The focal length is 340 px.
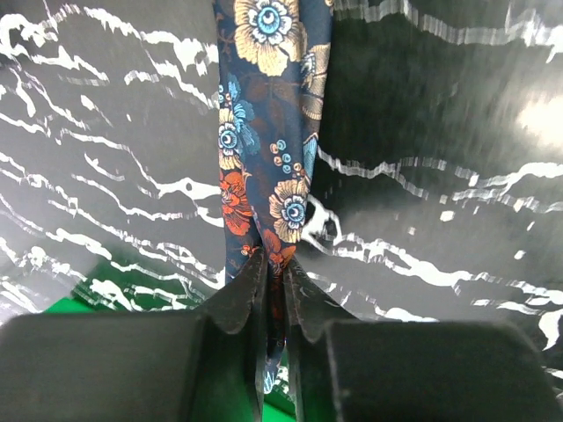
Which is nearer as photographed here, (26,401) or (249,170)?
(26,401)

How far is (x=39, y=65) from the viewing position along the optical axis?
0.170m

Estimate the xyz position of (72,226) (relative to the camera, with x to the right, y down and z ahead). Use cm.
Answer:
(-15.4, 0.9, 24.9)

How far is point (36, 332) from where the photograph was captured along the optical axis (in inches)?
1.29

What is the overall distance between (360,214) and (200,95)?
84 millimetres

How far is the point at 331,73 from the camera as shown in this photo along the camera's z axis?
0.385ft

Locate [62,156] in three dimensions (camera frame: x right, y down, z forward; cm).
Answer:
(-13.4, -3.5, 20.5)

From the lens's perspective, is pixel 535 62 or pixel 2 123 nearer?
pixel 535 62

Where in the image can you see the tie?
(273, 132)

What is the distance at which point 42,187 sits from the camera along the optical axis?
235 mm

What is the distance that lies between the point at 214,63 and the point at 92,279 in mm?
233

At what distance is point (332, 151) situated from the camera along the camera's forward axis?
13.4 centimetres

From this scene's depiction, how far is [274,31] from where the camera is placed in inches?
3.73

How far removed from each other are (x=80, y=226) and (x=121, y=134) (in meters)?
0.106

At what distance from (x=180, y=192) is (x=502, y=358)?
0.169 meters

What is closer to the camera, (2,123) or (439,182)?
(439,182)

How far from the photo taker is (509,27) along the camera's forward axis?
92mm

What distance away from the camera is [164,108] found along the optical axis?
0.506 ft
